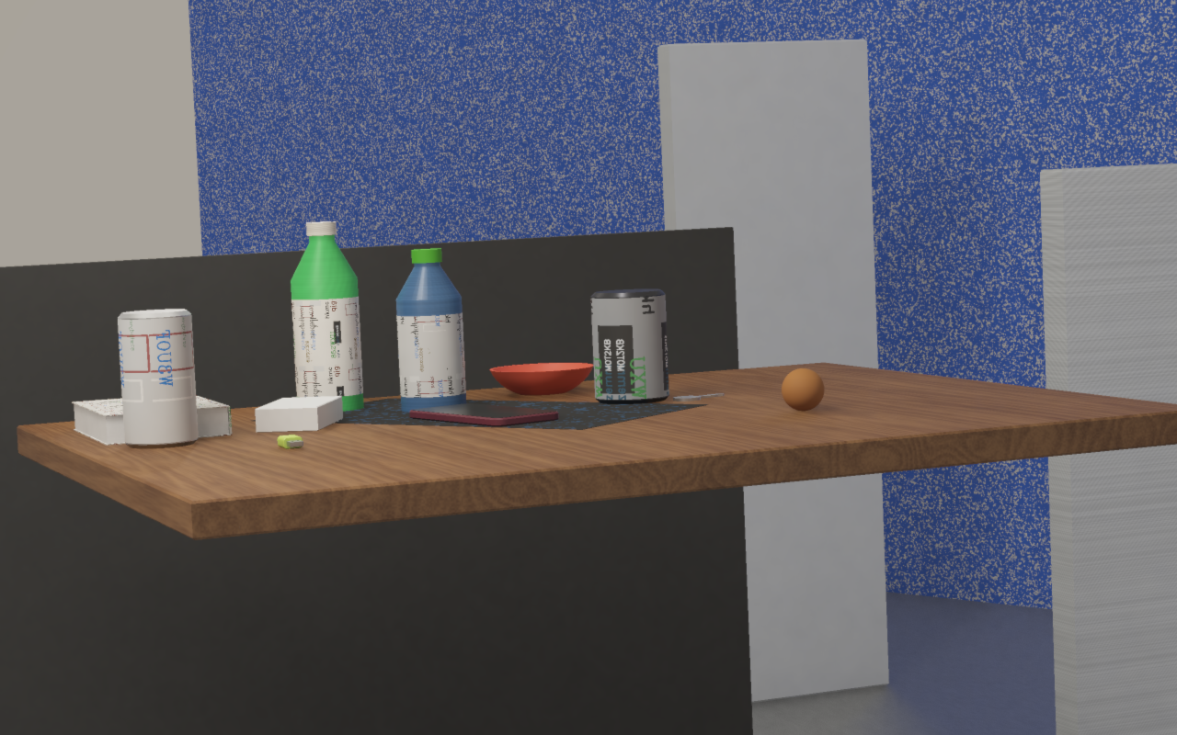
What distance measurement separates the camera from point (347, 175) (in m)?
7.361

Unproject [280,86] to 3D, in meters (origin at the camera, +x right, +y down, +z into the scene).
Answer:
(-0.901, -0.823, 7.531)

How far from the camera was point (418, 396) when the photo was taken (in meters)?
2.540

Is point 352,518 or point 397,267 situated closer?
point 352,518

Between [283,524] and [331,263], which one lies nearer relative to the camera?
[283,524]

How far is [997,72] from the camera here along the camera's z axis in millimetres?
5788

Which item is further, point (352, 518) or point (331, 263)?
point (331, 263)

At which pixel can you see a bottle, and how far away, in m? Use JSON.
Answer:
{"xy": [326, 322], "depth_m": 2.581}

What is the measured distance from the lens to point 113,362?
9.437ft

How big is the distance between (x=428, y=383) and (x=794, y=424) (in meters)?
0.424

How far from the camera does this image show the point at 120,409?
7.919ft

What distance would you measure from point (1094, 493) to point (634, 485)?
2159 mm

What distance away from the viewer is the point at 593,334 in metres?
2.553

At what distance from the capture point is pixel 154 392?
2303 mm

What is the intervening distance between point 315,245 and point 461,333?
177mm

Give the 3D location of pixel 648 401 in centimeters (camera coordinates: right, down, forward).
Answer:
(5.9, 3.3, 253.5)

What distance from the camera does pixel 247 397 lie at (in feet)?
9.639

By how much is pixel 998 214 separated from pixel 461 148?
5.812ft
